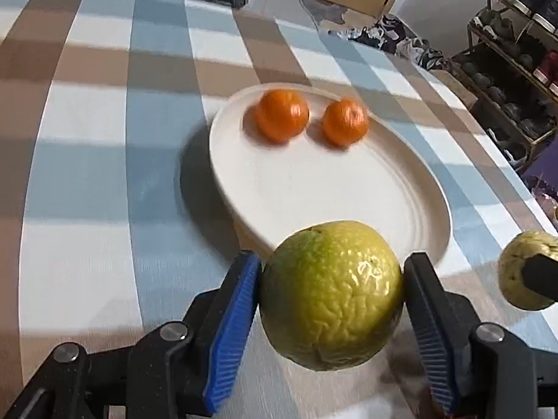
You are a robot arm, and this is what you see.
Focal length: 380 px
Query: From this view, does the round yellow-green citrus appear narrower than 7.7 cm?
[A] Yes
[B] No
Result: A
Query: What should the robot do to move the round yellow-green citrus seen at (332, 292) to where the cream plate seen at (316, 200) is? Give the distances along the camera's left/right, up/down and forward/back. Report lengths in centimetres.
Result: left 1.1 cm, then up 0.9 cm, then forward 17.1 cm
